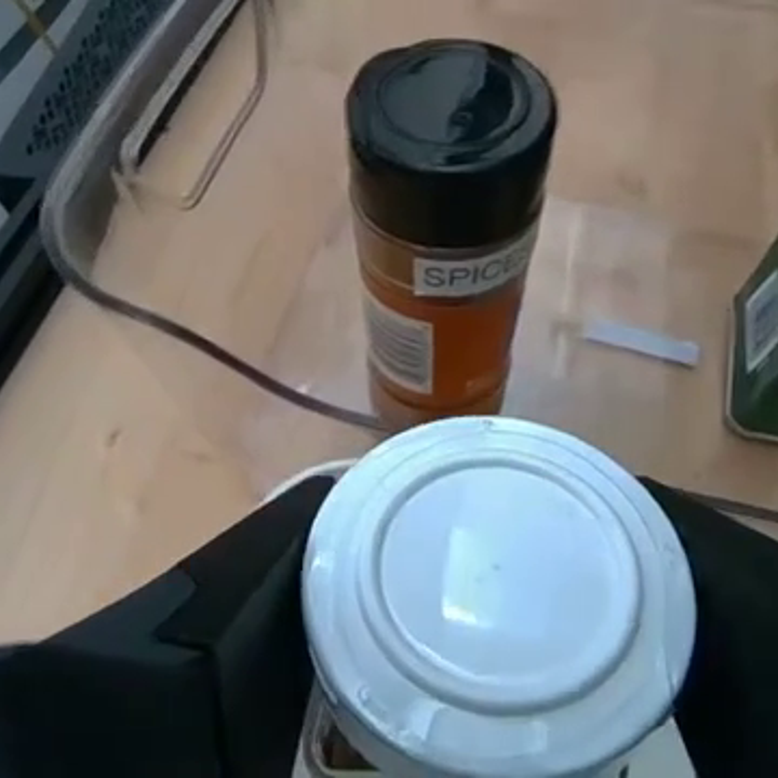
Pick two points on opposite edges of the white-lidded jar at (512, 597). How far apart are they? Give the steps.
Actual size: about 4.6 cm
Opposite edges: (303, 597), (694, 597)
Apparent size = 694 - 303 = 391 px
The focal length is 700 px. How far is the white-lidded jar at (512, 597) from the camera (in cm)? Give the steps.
Depth = focal length * actual size / apparent size = 700 * 4.6 / 391 = 8.2 cm
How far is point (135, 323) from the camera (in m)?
0.251
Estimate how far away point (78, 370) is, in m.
0.240
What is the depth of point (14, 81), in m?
1.687
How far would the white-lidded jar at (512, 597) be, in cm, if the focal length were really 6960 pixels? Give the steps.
Depth = focal length * actual size / apparent size = 6960 * 4.6 / 391 = 81.9 cm
